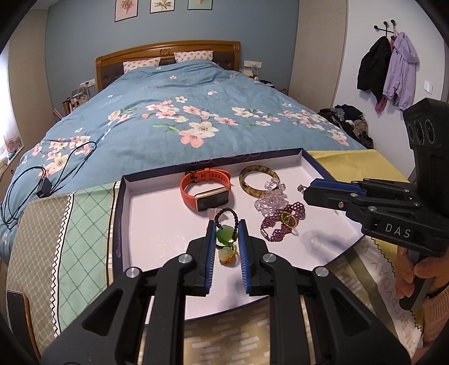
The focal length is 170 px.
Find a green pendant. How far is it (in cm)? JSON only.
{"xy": [225, 232], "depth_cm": 12.4}
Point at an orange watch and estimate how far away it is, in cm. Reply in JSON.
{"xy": [214, 198], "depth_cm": 20.5}
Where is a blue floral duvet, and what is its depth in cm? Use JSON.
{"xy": [176, 116], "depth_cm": 56.3}
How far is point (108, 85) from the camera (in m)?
1.493
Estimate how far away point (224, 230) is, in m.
0.125
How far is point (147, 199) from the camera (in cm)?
22.0
